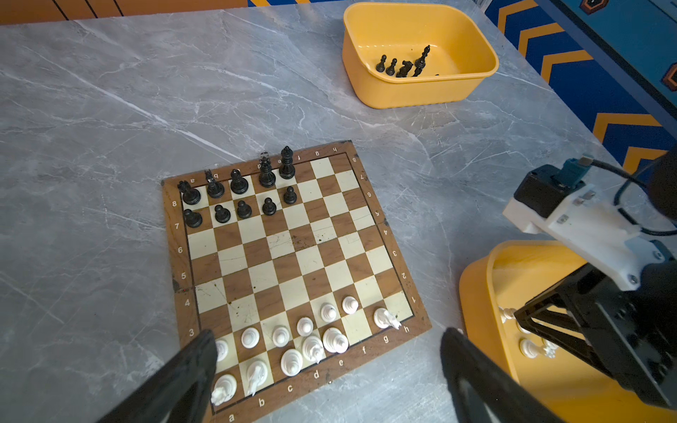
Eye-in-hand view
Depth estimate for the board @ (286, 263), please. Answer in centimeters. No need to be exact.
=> Approximately 26 centimeters
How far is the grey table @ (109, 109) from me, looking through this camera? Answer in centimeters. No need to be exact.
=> Approximately 31 centimeters
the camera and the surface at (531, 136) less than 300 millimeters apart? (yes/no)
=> No
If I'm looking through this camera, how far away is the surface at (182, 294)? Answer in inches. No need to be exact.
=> Approximately 9 inches
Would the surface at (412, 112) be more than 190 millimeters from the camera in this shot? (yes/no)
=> Yes
